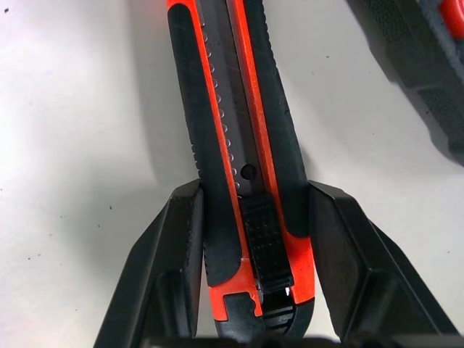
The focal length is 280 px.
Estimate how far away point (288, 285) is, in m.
0.090
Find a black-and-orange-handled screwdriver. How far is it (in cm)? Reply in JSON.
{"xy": [258, 254], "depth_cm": 8.9}
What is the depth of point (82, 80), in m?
0.094
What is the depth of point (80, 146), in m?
0.096
